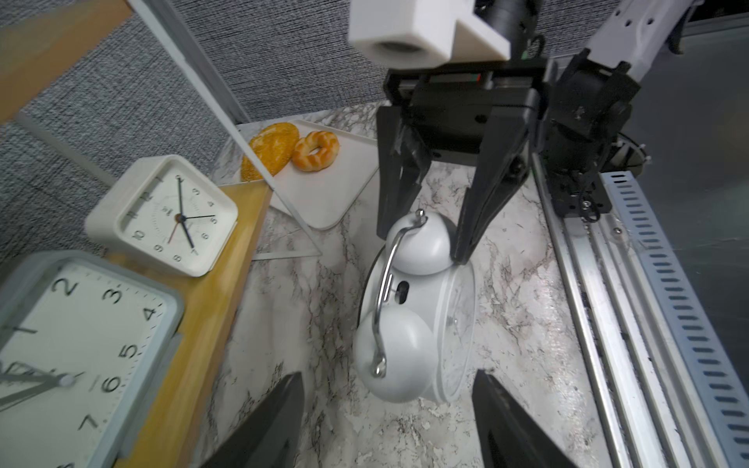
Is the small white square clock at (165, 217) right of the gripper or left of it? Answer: left
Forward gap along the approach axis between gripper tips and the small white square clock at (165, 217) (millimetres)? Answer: ~149 millimetres
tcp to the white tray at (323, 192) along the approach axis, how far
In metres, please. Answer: ~0.426 metres
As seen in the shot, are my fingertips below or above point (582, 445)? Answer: above
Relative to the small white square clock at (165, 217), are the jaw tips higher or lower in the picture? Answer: lower
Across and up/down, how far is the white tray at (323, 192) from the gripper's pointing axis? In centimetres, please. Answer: left by 11.4 centimetres; down by 6.6 centimetres
